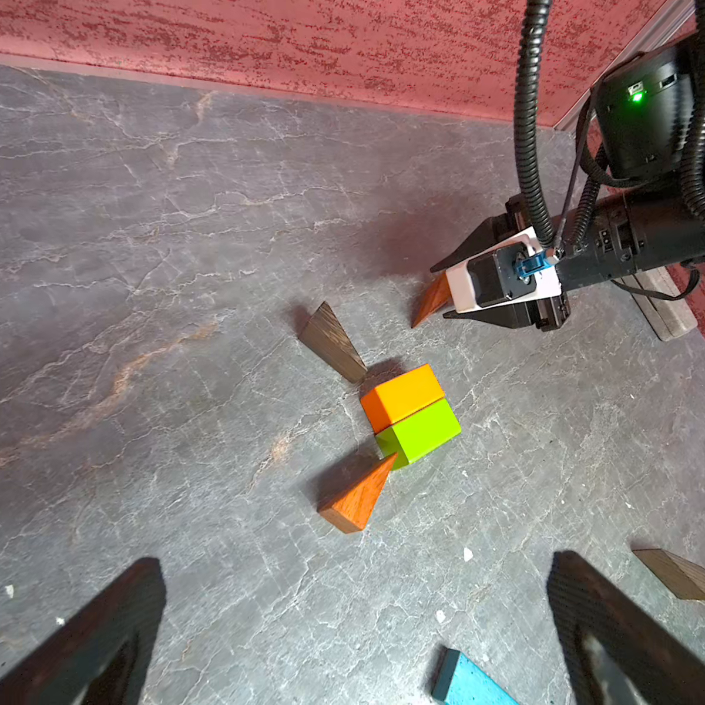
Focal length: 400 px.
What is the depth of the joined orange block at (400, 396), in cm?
33.8
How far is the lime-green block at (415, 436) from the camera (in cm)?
32.6
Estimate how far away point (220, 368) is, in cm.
29.2
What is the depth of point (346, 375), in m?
0.33
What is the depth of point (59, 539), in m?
0.22
